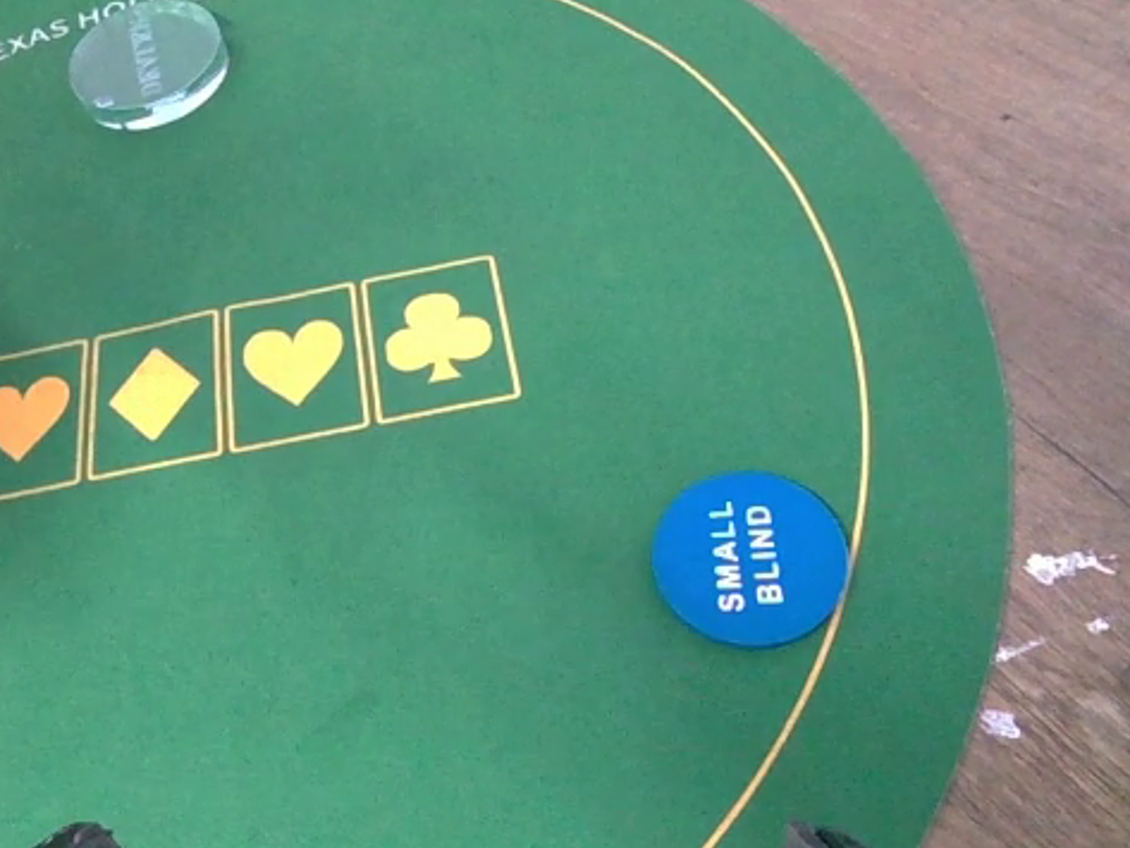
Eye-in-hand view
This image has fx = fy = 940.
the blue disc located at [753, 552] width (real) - 48 millimeters
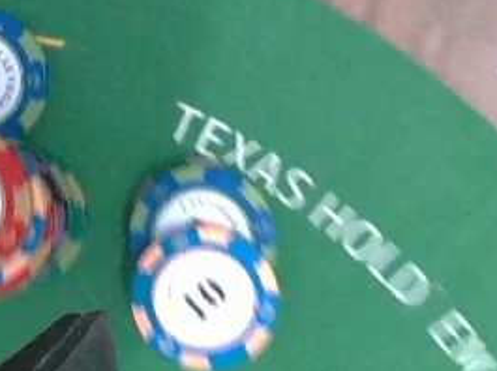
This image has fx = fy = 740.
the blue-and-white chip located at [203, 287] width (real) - 40 millimeters
